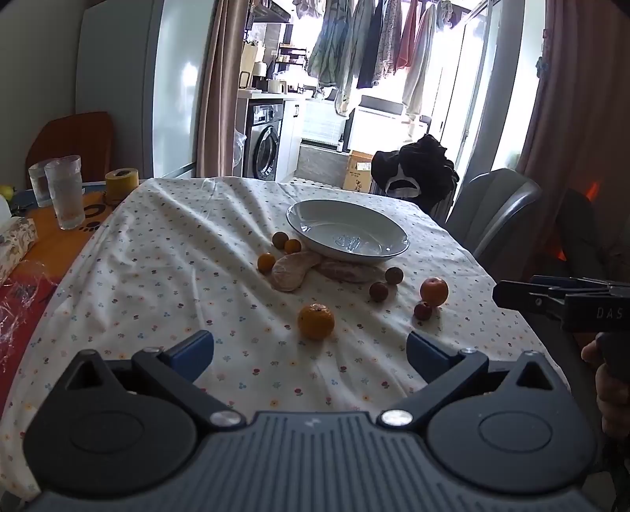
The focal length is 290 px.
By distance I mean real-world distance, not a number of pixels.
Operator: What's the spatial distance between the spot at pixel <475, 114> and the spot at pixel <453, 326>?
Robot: The direct distance between the spot at pixel <475, 114> and the spot at pixel <453, 326> works out to 159.7 cm.
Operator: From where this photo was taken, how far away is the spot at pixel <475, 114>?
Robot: From the viewpoint of this photo, the spot at pixel <475, 114> is 137.0 cm away.
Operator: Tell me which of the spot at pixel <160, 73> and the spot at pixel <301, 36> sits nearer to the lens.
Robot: Of the spot at pixel <160, 73> and the spot at pixel <301, 36>, the camera is closer to the spot at pixel <160, 73>.
